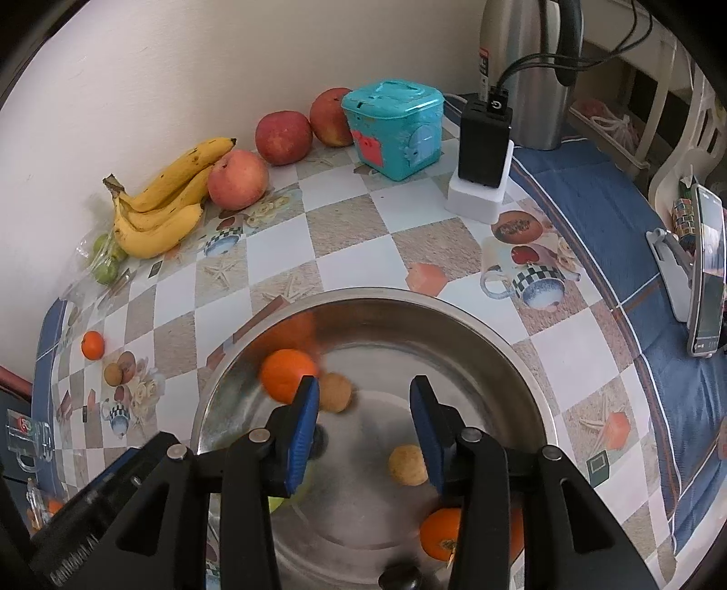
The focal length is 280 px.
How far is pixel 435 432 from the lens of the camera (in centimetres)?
7.9

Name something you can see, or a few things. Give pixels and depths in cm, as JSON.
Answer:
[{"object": "bowl", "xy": [485, 363], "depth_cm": 15.5}]

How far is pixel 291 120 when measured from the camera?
0.268m

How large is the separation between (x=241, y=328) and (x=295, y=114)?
10.35 inches

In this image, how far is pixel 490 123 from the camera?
14.6 cm

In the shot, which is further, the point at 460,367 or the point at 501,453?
the point at 460,367

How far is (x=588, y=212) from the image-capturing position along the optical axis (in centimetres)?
20.6

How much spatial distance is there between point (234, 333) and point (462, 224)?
0.719ft

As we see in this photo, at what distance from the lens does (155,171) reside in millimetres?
308

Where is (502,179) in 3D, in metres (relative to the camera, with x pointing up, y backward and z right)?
(0.116, -0.201, 0.122)

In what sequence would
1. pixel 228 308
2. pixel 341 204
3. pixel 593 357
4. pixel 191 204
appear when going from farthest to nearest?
pixel 191 204 > pixel 341 204 > pixel 228 308 > pixel 593 357

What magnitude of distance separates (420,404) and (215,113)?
0.427 meters

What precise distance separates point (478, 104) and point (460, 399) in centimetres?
21.6

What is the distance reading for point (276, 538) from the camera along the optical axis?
14.5cm

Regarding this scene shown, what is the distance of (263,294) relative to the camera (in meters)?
0.230

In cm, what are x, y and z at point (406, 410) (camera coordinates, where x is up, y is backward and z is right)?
(-6.4, -17.3, 2.9)

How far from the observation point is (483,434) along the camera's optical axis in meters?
0.074

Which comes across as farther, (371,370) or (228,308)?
(228,308)
